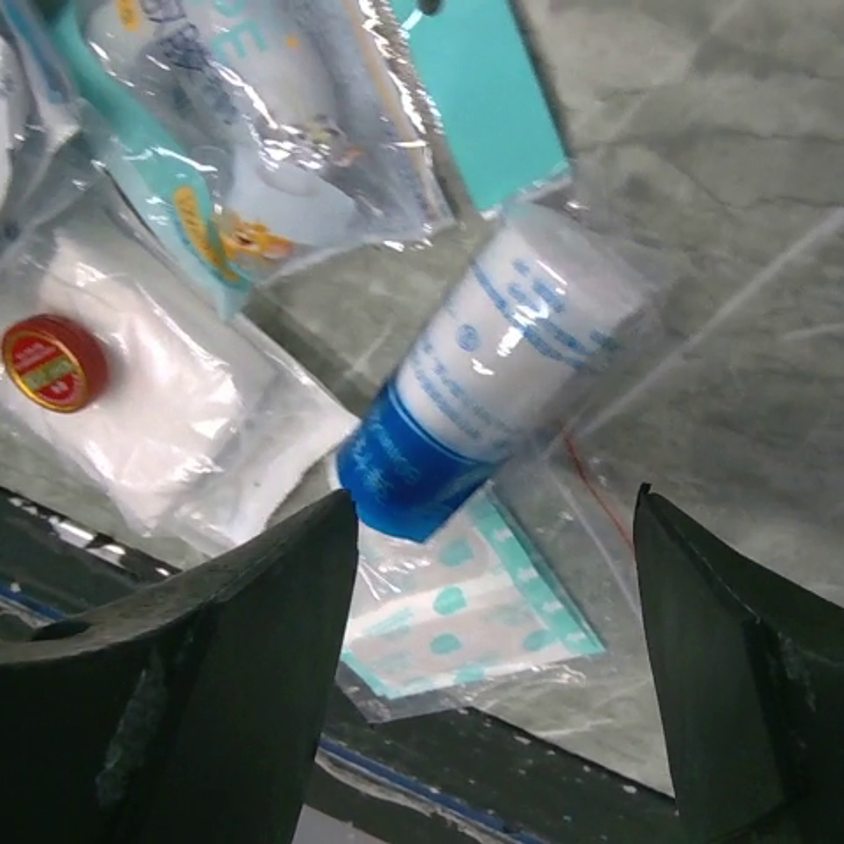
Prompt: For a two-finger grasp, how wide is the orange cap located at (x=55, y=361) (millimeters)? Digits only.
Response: 25

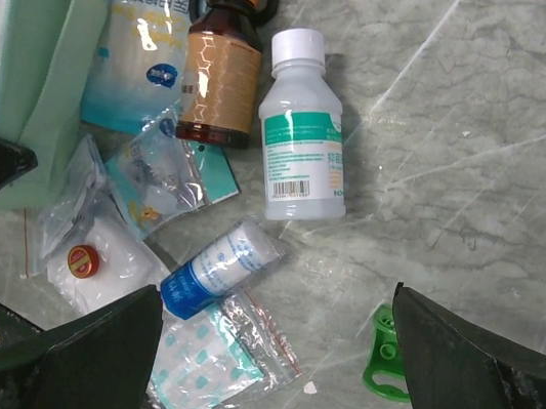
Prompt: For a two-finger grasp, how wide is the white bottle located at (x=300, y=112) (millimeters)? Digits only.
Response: 42

